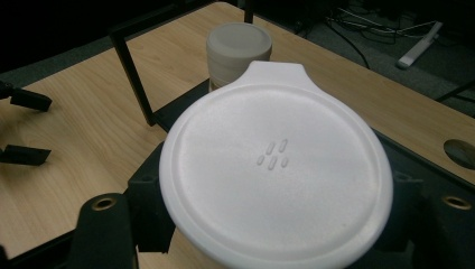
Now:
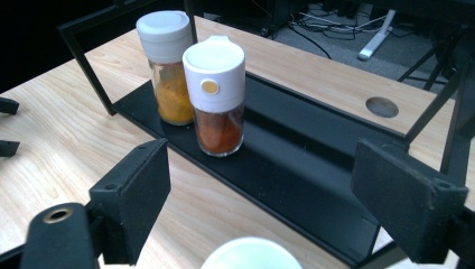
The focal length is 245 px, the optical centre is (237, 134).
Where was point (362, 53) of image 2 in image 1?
[402, 60]
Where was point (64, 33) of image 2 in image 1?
[115, 35]
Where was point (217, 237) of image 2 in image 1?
out of view
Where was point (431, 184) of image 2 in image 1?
on the gripper
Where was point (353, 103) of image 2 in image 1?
[428, 145]
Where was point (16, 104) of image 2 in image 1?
[48, 101]
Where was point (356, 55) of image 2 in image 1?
[395, 62]
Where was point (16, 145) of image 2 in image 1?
[47, 153]
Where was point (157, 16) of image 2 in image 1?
[232, 30]
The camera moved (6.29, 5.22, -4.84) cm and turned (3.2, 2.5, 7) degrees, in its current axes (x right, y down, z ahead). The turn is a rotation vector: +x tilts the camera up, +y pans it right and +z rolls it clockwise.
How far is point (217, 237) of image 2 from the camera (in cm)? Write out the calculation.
Same point in image 1: out of view, so can't triangulate
Depth by eye ≈ 26.0 cm
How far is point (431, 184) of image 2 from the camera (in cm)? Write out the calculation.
Same point in image 1: it moves with the camera, so can't triangulate
Depth by eye ≈ 6.3 cm
